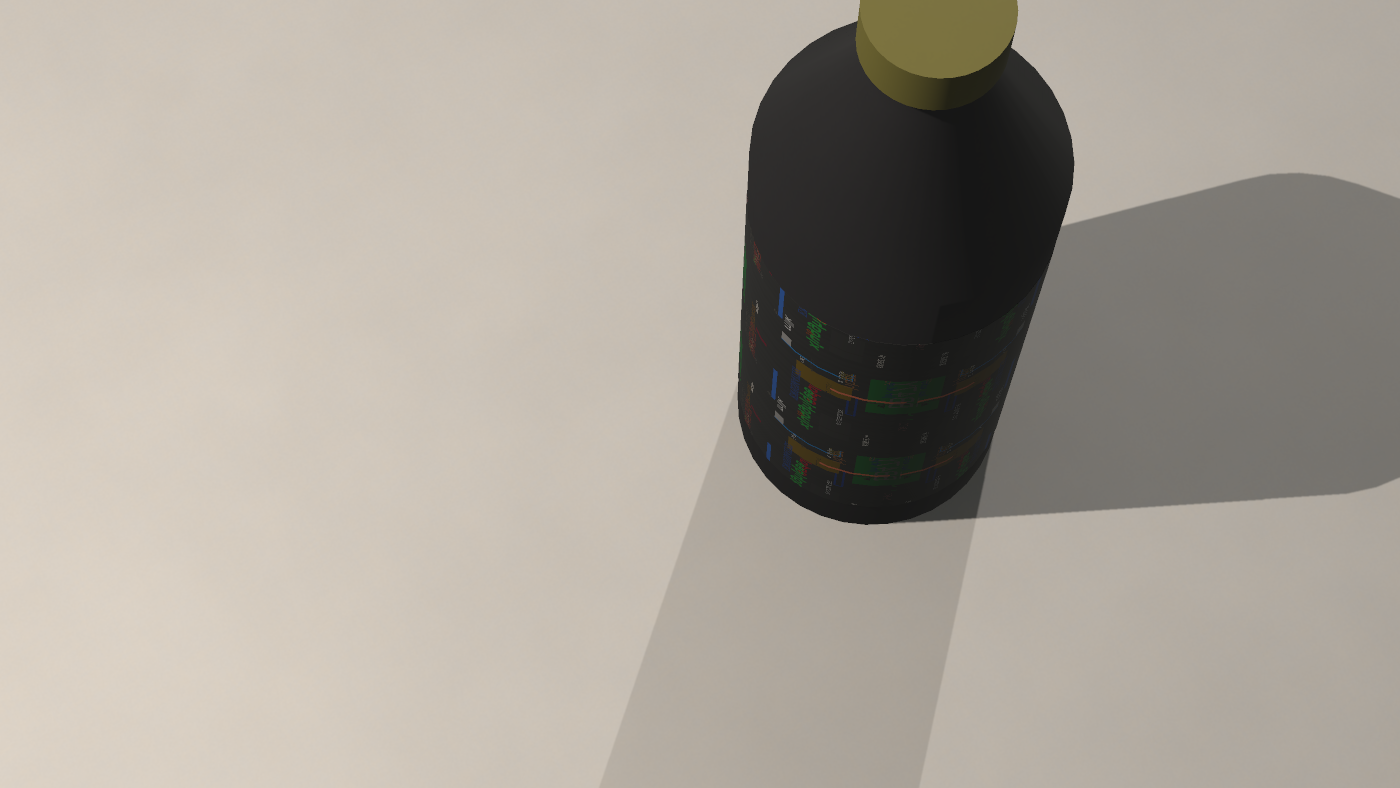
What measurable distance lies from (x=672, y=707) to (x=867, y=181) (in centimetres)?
18.9

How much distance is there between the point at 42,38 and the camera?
718 millimetres

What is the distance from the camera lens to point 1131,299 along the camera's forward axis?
0.69 m

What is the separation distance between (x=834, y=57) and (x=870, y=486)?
152 millimetres

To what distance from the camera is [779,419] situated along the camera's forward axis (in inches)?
24.62

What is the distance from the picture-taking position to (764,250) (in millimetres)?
552

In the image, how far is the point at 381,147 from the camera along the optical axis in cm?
70.7

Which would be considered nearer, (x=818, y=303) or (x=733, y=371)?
(x=818, y=303)

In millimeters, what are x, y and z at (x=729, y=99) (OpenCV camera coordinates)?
(8, -82, 712)

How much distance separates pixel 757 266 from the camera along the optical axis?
1.856 feet

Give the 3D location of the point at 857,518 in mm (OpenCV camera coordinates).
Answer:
(41, 32, 664)

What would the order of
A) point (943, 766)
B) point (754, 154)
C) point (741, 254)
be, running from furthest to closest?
1. point (741, 254)
2. point (943, 766)
3. point (754, 154)

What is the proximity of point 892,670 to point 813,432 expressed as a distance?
7.6cm

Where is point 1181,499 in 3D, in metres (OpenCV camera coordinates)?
(0.126, 0.028, 0.671)

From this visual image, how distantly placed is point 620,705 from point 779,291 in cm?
14.3

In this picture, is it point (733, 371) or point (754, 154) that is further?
point (733, 371)

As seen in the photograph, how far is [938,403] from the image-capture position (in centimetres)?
58.8

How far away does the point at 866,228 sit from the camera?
0.52 meters

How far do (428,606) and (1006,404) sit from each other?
162 millimetres

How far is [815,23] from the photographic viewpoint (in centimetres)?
72.1

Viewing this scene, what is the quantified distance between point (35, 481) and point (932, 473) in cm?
23.5

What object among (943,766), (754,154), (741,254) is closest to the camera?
(754,154)
